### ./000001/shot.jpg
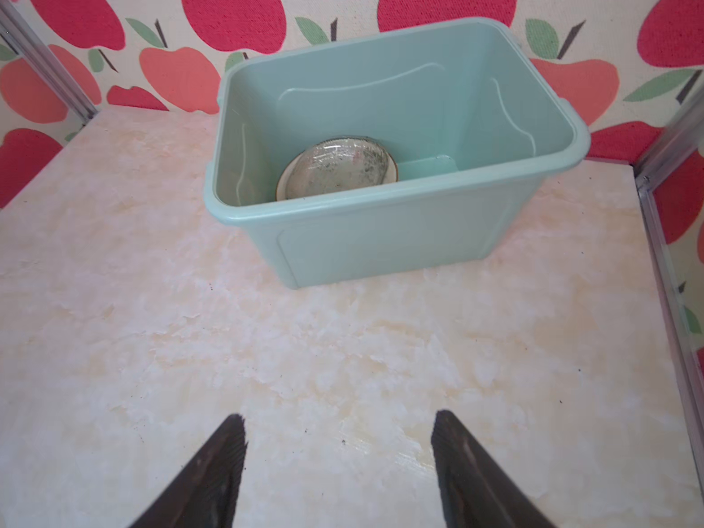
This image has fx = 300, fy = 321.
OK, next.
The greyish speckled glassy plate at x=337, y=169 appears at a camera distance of 46.8 centimetres.
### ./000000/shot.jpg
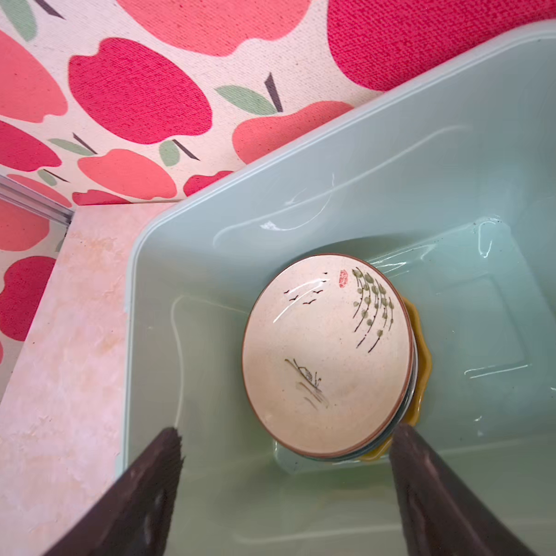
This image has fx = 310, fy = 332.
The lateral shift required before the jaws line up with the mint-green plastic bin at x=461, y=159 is 14.9 centimetres right.
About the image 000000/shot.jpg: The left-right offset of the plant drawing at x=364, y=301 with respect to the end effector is 8.3 centimetres right.
